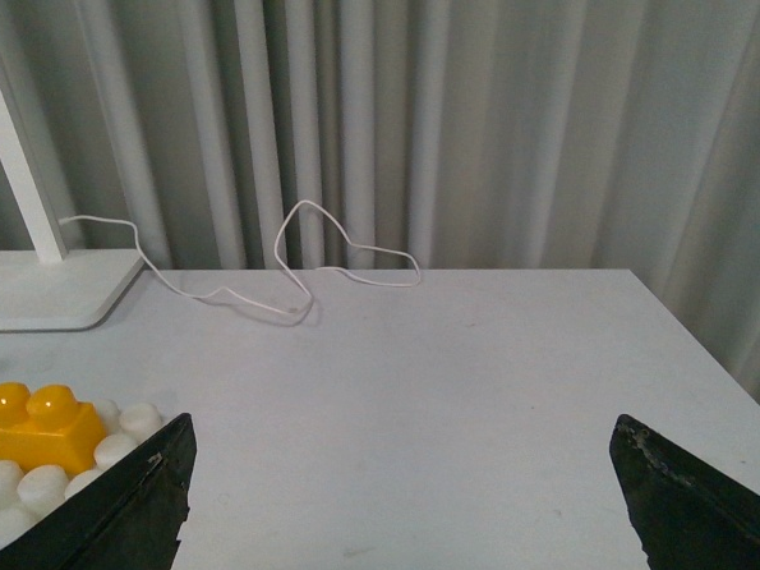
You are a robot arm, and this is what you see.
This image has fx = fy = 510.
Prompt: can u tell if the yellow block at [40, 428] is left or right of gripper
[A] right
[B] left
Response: B

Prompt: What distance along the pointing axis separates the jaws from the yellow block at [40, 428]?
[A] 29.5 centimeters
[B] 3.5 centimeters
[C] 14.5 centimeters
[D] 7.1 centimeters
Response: C

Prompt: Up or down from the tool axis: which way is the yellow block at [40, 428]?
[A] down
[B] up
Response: A

